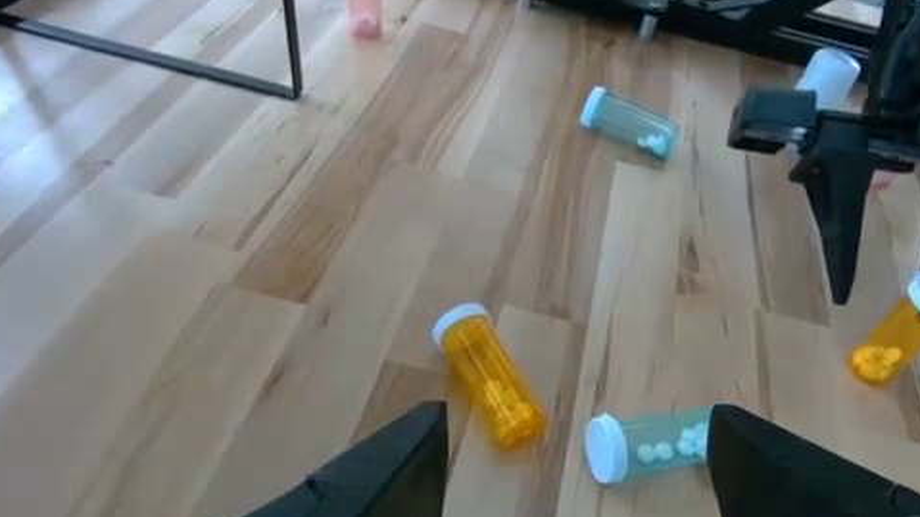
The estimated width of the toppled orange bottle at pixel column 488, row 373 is two centimetres.
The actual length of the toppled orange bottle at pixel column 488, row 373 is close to seven centimetres.
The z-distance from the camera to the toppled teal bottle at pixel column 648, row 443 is twenty-six centimetres.
